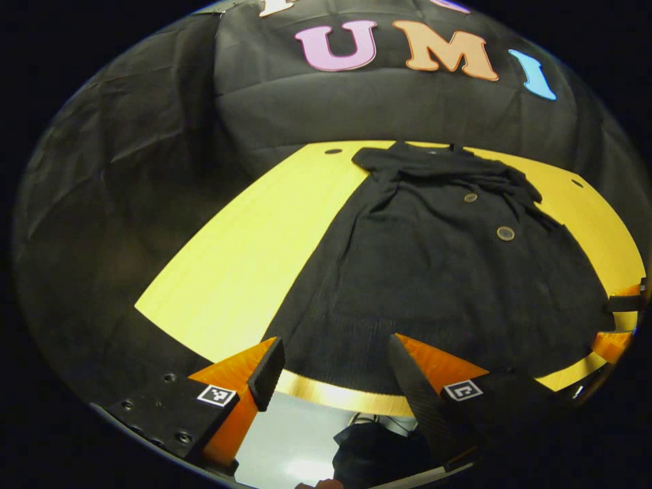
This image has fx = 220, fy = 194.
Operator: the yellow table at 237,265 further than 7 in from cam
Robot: yes
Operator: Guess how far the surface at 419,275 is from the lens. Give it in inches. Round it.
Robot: 7
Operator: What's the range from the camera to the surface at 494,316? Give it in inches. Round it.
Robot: 5
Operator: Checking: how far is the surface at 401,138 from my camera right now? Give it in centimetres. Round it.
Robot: 61
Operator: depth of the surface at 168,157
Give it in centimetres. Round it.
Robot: 47
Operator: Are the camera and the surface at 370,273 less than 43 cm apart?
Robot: yes
